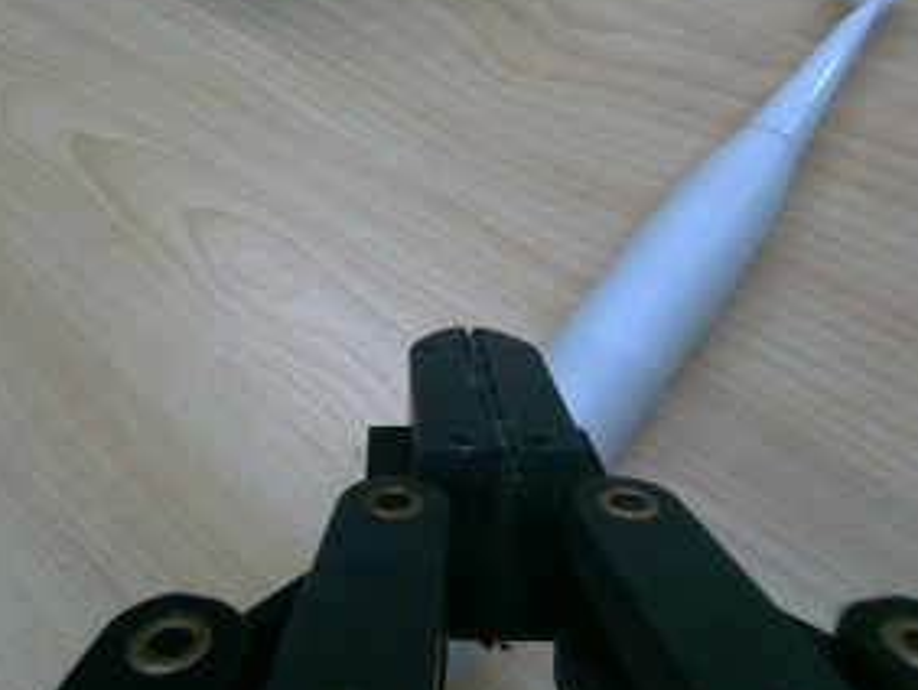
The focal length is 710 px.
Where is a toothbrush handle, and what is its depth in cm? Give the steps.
Location: (623, 343)
Edges: (625, 251), (714, 312)
Size in pixels = sqrt((714 - 625)**2 + (312 - 251)**2) = 108 px
True size ~ 2.3 cm
Depth = focal length * true size / size in pixels = 710 * 2.3 / 108 = 15.1 cm
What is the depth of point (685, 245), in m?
0.15
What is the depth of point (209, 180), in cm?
20.9
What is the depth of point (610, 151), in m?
0.19
